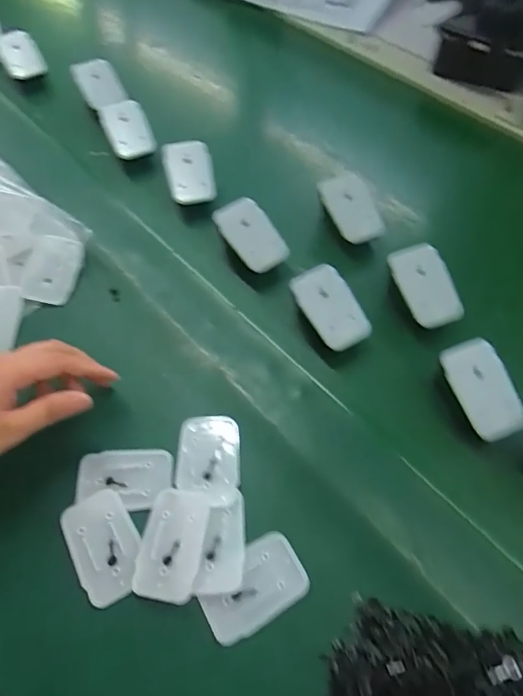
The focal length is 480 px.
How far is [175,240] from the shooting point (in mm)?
553

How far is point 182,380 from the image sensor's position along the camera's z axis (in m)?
0.41

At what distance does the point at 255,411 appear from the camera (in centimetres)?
39.0

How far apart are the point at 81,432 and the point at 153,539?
117 millimetres

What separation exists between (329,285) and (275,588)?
0.769 feet

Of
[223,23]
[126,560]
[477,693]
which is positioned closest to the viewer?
[477,693]

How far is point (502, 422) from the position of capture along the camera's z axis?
13.76 inches

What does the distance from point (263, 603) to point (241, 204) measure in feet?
1.08

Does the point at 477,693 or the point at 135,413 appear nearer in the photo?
the point at 477,693

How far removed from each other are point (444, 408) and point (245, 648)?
252 millimetres

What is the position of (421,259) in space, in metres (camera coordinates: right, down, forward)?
(0.135, -0.075, 0.404)

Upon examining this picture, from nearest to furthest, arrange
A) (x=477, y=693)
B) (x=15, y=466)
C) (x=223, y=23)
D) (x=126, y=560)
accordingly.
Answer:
1. (x=477, y=693)
2. (x=126, y=560)
3. (x=15, y=466)
4. (x=223, y=23)

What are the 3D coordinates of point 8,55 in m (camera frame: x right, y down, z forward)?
(-0.308, -0.357, 0.583)

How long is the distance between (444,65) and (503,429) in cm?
44.6

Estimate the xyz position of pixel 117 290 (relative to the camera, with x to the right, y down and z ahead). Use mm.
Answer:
(-134, -53, 444)

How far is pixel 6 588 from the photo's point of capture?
36.8 centimetres

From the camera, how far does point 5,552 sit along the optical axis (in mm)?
370

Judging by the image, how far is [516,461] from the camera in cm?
36.0

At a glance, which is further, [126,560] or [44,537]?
[44,537]

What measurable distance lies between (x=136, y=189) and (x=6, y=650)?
0.45 m

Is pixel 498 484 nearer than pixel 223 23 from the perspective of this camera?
Yes

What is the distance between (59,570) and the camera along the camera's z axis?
384 mm

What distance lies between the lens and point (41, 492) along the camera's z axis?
37.9cm
